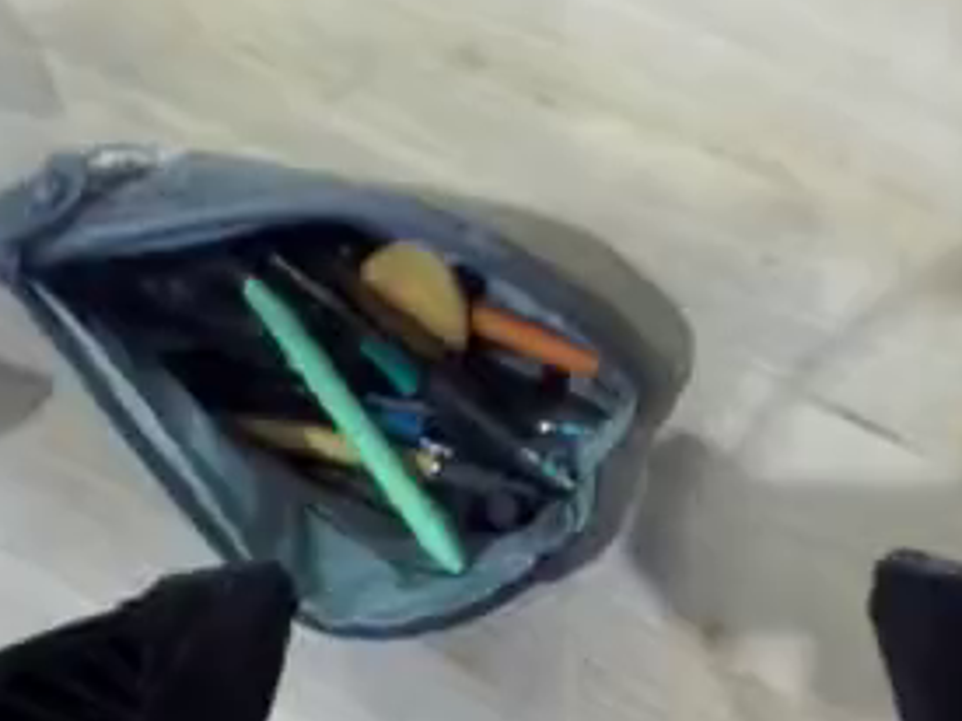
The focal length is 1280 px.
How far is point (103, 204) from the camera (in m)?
0.37
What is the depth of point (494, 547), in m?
0.40
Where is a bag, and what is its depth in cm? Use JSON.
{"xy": [117, 225], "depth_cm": 36.0}
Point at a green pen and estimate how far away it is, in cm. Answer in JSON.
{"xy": [421, 512], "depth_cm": 39.2}
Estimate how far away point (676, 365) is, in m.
0.41
